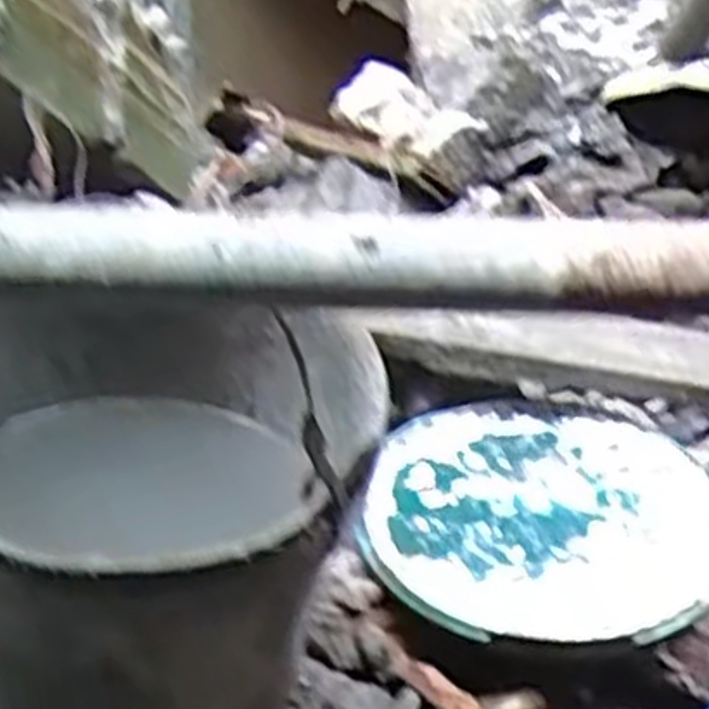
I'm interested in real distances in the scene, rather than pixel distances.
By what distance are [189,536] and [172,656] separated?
0.221 metres

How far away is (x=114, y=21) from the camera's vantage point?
57.51 inches

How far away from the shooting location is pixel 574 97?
4.350 ft

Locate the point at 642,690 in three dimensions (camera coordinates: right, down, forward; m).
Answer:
(0.224, 0.262, 0.913)

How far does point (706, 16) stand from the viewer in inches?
47.99

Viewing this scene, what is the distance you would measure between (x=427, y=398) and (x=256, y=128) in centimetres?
63.6

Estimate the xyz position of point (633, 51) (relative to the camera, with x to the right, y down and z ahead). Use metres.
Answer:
(0.306, -0.333, 1.350)

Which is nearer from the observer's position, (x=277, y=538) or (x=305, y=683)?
(x=277, y=538)

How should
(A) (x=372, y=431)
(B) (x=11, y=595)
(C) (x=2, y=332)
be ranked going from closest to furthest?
1. (B) (x=11, y=595)
2. (A) (x=372, y=431)
3. (C) (x=2, y=332)

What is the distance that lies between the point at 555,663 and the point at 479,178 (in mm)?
580

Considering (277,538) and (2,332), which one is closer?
(277,538)

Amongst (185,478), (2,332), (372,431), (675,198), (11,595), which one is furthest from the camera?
(675,198)

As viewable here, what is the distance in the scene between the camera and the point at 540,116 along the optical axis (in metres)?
1.311

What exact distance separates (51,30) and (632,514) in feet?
2.777

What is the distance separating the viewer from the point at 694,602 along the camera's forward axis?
910 mm

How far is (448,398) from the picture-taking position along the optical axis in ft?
3.569

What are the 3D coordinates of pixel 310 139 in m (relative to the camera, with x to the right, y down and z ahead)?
(-0.054, -0.256, 1.416)

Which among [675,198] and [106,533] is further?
[675,198]

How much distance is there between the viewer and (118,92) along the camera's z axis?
1441 mm

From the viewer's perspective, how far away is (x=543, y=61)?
1355 mm

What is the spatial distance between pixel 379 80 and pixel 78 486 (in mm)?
651

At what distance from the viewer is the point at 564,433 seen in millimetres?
1051

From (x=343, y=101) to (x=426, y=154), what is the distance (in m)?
0.140
